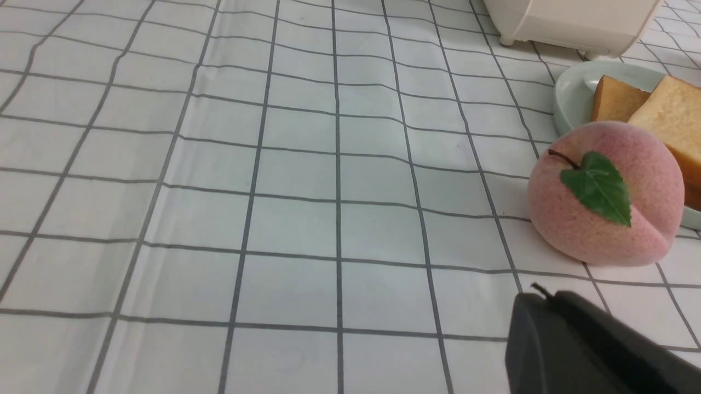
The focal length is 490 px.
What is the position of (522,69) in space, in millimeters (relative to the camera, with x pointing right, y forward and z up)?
(147, 431, 116)

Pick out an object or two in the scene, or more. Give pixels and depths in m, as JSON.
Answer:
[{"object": "toast", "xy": [671, 117], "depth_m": 0.332}]

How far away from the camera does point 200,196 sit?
0.886ft

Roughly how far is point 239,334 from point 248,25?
0.912 ft

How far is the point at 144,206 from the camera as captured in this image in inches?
10.19

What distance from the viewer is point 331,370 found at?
0.701ft

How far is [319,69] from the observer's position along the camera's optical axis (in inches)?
14.72

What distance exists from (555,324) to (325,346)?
0.14 meters

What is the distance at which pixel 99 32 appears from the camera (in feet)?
1.18

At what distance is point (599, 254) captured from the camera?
0.819 feet

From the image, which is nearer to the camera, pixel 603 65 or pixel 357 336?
pixel 357 336

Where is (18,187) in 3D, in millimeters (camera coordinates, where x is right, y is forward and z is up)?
(-169, 250, 8)

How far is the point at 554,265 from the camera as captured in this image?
0.27 m

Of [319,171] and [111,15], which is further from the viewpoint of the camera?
[111,15]

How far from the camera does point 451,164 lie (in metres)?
0.32

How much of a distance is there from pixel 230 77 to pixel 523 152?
0.21 metres

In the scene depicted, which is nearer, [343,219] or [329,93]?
[343,219]

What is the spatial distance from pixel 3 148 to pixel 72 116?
0.04 metres
